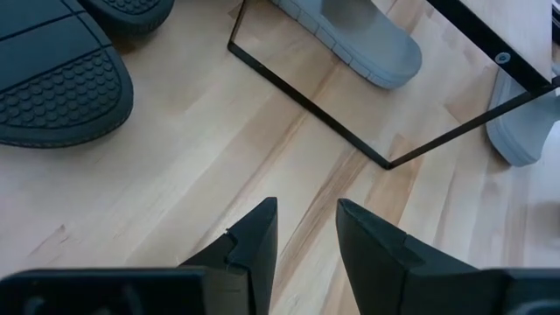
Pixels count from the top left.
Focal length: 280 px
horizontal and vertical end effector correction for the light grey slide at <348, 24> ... 58 millimetres right, 88 millimetres up.
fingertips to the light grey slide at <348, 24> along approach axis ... 228 millimetres.
